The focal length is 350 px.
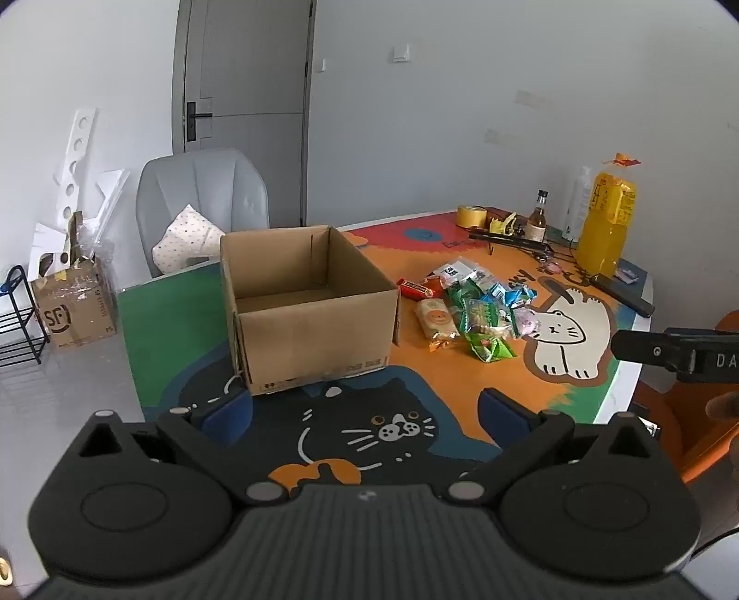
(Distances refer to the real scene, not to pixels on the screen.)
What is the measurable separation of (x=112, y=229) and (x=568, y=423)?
2052 mm

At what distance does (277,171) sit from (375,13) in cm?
115.7

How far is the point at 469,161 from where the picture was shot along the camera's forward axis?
48.18 inches

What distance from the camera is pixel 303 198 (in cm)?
223.9

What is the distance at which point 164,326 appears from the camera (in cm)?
40.9

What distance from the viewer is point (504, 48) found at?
2.959 ft

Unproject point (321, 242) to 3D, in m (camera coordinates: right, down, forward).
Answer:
(-0.061, -0.093, 0.468)

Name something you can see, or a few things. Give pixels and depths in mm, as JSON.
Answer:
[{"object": "cardboard box", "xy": [305, 305], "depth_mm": 287}]

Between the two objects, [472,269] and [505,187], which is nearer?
[472,269]

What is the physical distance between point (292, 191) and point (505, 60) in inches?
62.57

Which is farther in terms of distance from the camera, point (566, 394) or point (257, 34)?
point (257, 34)

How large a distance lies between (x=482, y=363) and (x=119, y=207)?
6.281 feet

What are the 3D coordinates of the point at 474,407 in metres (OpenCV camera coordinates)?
(0.111, 0.100, 0.329)

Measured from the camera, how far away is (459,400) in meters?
0.337

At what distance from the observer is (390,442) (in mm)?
288

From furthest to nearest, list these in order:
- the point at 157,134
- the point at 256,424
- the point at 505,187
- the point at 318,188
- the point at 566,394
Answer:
the point at 318,188, the point at 157,134, the point at 505,187, the point at 566,394, the point at 256,424

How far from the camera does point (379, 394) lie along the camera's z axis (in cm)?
34.0

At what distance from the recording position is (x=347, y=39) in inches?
57.63
